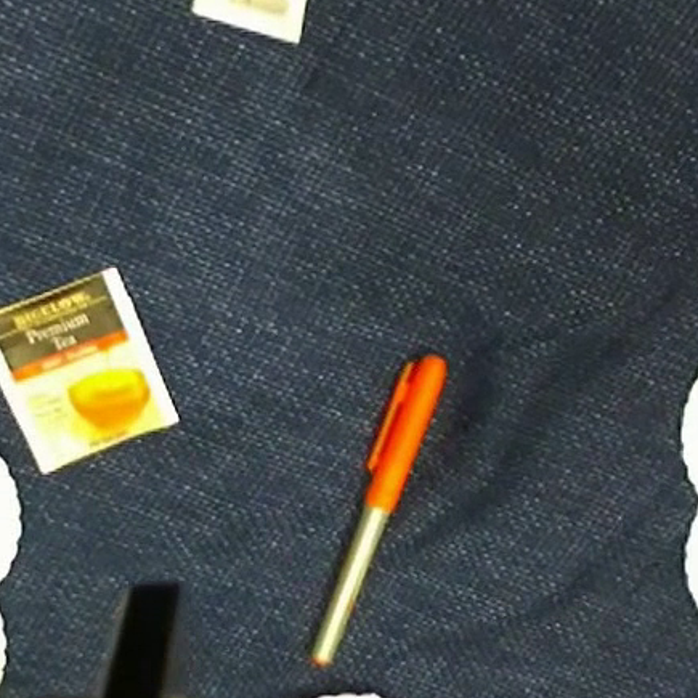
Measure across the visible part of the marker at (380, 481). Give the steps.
True size: about 13.6 cm
Endpoints: (311, 657), (431, 355)
Apparent size = sqrt((431 - 311)^2 + (657 - 355)^2) = 325 px
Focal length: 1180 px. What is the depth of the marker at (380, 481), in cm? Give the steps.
Depth = focal length * true size / apparent size = 1180 * 13.6 / 325 = 49.4 cm
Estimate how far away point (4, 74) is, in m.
0.402
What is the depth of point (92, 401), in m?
0.444
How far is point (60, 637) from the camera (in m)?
0.480
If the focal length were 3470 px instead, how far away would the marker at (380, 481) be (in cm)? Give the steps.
Depth = focal length * true size / apparent size = 3470 * 13.6 / 325 = 145.2 cm
